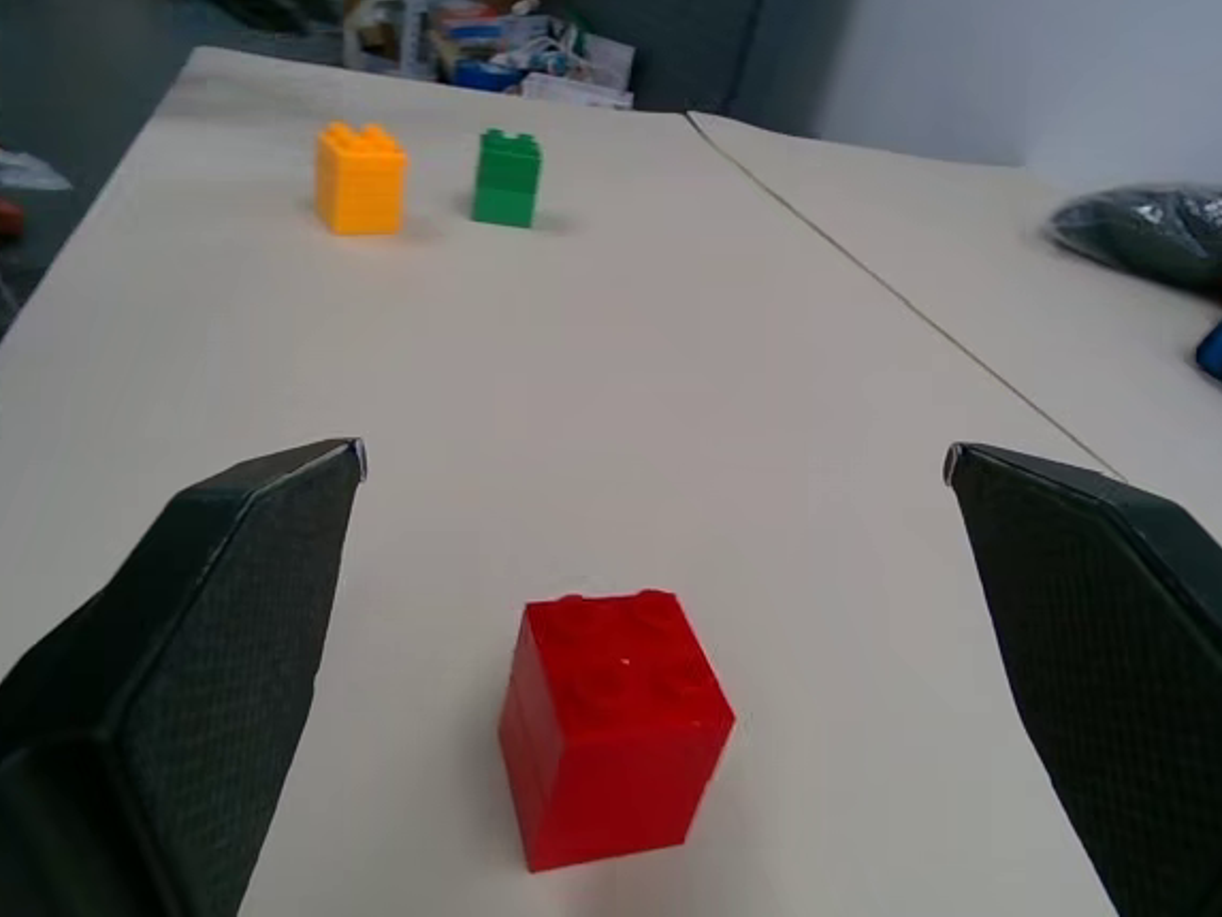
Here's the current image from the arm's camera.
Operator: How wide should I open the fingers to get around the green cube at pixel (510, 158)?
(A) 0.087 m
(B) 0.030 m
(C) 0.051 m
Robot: B
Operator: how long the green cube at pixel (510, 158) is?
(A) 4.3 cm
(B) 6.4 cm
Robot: A
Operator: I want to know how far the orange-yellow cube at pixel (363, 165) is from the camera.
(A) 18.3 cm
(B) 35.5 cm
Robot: B
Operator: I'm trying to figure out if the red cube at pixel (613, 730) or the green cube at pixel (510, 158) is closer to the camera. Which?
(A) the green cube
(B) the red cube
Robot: B
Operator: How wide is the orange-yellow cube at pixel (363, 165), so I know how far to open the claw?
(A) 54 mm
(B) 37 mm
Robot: B
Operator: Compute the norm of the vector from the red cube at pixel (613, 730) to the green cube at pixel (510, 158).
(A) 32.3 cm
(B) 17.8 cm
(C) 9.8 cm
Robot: A
